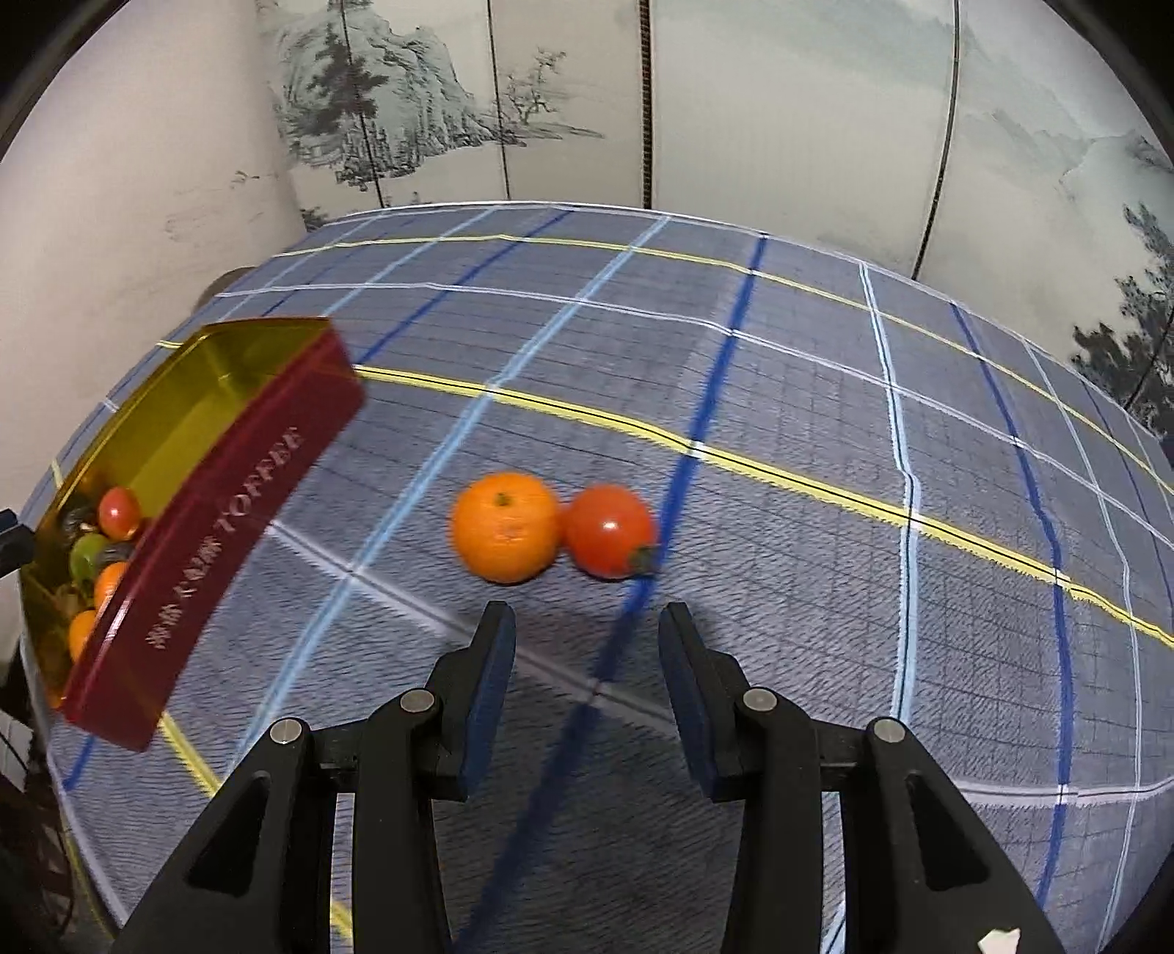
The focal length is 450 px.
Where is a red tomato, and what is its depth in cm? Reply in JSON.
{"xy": [608, 529], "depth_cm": 13.7}
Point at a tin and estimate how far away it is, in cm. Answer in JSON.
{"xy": [219, 529], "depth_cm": 14.5}
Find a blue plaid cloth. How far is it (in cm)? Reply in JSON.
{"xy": [807, 410], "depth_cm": 20.3}
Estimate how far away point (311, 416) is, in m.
0.187
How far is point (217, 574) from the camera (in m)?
0.146
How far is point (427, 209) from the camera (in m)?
0.491
